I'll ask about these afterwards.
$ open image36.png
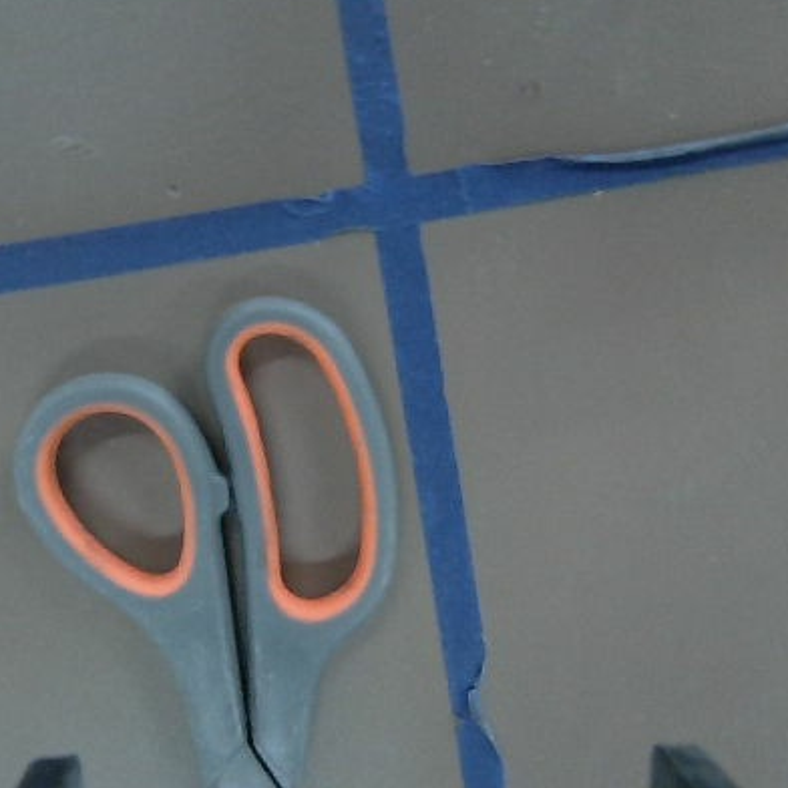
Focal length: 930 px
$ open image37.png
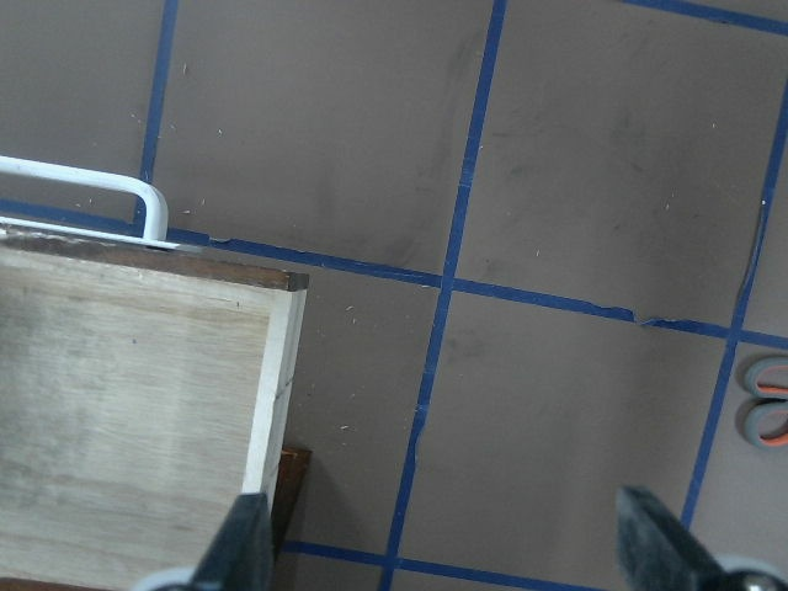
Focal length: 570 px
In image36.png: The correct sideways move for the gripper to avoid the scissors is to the right.
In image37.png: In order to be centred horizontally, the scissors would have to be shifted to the left.
